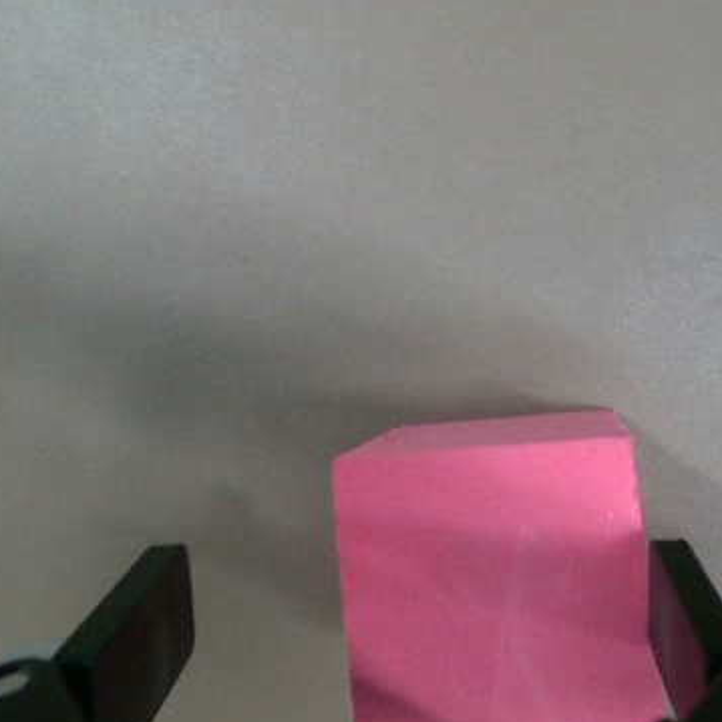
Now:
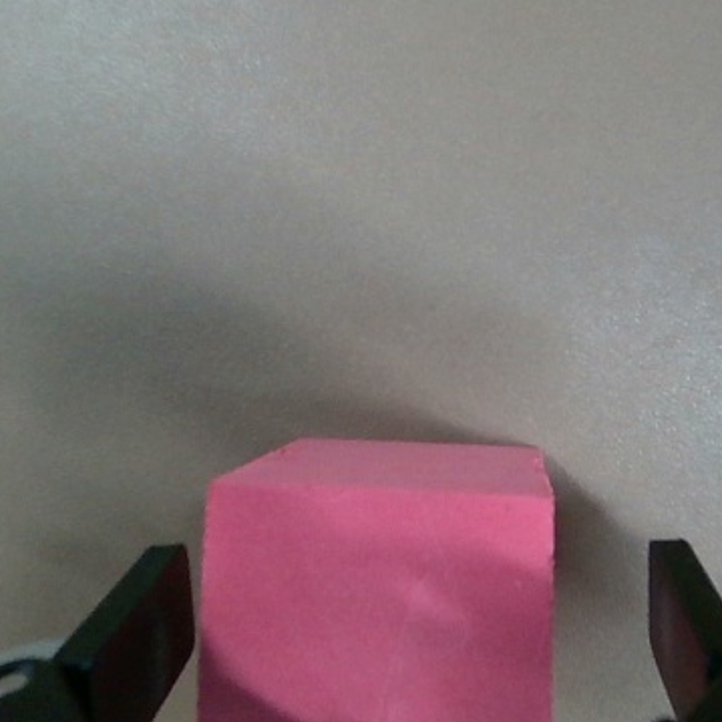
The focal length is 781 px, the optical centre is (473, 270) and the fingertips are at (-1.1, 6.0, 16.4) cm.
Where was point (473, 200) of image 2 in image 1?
[523, 195]
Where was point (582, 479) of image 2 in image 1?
[653, 435]
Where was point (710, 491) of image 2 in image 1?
out of view
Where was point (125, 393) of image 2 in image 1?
[236, 402]
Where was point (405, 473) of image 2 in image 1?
[495, 437]
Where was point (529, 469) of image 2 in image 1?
[604, 424]
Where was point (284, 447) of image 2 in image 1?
[387, 433]
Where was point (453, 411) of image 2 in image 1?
[528, 385]
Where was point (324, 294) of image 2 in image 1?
[400, 296]
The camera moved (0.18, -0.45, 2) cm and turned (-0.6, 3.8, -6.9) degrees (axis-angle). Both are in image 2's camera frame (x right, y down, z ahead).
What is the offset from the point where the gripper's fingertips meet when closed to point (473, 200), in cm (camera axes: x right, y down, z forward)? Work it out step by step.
Same point in image 1: (523, 195)
Lens distortion: small, but the parallax is too slight for a reliable depth
Depth ≈ 19.5 cm
Right of the camera = (x - centre x) * depth / focal length = (473 - 473) * 19.5 / 781 = 0.0 cm
Down from the camera = (y - centre y) * depth / focal length = (200 - 270) * 19.5 / 781 = -1.7 cm
From the fingertips = (right, down, depth) - fingertips = (0.0, -1.7, 19.5) - (-1.1, 6.0, 16.4) = (1.1, -7.7, 3.1) cm
Between the fingers? no
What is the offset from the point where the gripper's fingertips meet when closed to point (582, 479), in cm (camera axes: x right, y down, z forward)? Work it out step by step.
Same point in image 1: (653, 435)
Lens distortion: small
With the camera's turn undone = (653, 435) rotated by (0.6, -3.8, 6.9) degrees = (579, 442)
Disparity in y = 442 - 479 = -37 px
Pixels from centre = 442 - 270 = 172 px
Depth = (focal length * move down - pixels from centre * move ahead) / disparity = (781 * (-0.45) - 172 * 2) / (-37) = (-351.45 - 344) / (-37) = -695.45 / (-37) = 18.8 cm
Right of the camera = (x - centre x) * depth / focal length = (582 - 473) * 18.8 / 781 = 2.6 cm
Down from the camera = (y - centre y) * depth / focal length = (479 - 270) * 18.8 / 781 = 5.0 cm
From the fingertips = (right, down, depth) - fingertips = (2.6, 5.0, 18.8) - (-1.1, 6.0, 16.4) = (3.7, -1.0, 2.4) cm
Between the fingers? no
